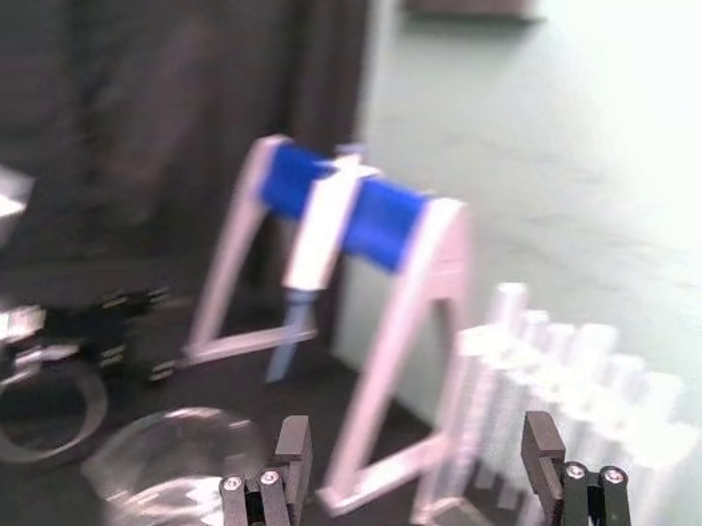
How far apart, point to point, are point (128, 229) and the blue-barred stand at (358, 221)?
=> Close to 0.562 metres.
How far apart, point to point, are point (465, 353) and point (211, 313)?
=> Close to 0.355 metres.
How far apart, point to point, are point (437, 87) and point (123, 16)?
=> Close to 0.491 metres.
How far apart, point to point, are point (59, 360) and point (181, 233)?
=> Close to 0.519 metres.
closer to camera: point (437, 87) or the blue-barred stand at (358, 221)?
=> The closer one is the blue-barred stand at (358, 221).
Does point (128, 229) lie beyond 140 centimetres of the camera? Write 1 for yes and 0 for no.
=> 0
